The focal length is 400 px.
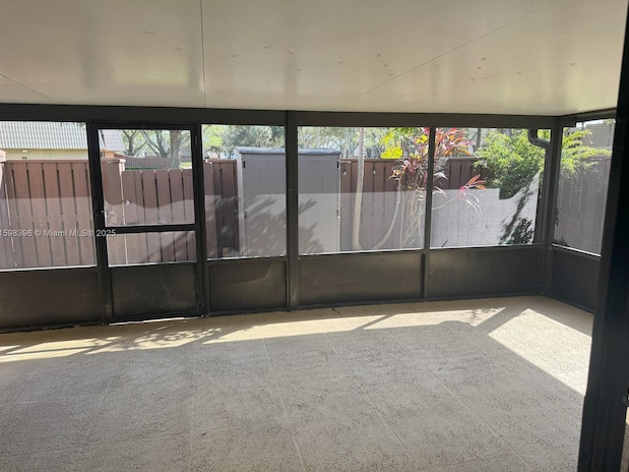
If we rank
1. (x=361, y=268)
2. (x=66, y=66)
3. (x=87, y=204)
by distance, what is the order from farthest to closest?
(x=361, y=268) > (x=87, y=204) > (x=66, y=66)

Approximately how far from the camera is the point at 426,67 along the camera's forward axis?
2.35 m

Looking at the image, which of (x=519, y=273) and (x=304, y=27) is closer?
(x=304, y=27)

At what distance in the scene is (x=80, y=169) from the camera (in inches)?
149

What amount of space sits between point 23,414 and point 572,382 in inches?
145

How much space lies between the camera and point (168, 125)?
3847 mm

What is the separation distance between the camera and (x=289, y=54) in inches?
80.2

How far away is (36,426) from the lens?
7.86 feet

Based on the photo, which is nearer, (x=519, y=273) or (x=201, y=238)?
(x=201, y=238)

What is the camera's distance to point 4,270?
12.3 ft

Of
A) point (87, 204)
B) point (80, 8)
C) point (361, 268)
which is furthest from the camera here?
point (361, 268)

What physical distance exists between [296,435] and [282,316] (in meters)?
1.92

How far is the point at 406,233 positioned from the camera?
4.65 metres

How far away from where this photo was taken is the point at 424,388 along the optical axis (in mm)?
2825

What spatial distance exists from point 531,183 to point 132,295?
4700 mm

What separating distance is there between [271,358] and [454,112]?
318cm

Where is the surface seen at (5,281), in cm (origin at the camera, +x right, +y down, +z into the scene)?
(-290, 42, 375)

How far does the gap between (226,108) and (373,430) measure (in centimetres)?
307

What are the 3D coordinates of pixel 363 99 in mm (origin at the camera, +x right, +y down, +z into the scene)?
(415, -1166, 3424)

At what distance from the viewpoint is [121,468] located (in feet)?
6.77

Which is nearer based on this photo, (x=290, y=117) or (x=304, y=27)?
(x=304, y=27)

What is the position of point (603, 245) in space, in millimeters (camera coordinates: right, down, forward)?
(704, 23, 987)

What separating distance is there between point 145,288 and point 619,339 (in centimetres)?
395
